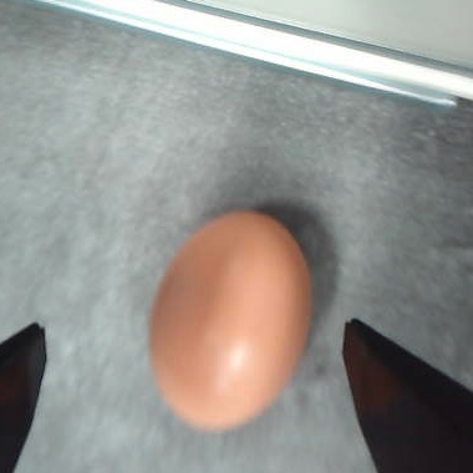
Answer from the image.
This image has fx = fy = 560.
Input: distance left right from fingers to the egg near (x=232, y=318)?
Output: 0.4 in right
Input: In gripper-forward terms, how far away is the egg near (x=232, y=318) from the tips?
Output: 0.8 in
